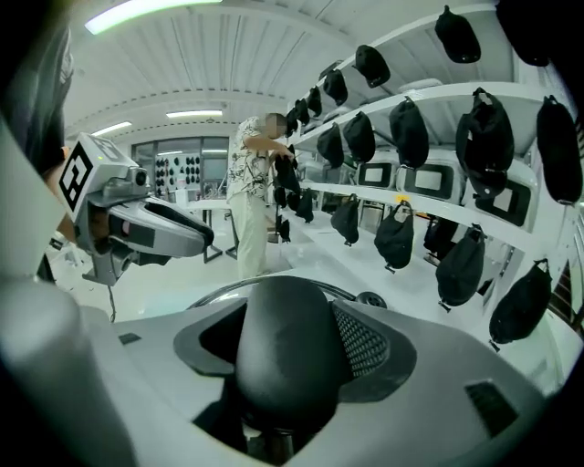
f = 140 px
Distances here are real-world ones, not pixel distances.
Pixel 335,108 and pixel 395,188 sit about 90.2 cm from each other.
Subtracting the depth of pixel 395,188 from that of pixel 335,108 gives 29.5 cm.
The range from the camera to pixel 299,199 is 120.0 cm.
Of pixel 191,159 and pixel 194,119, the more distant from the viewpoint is pixel 191,159.
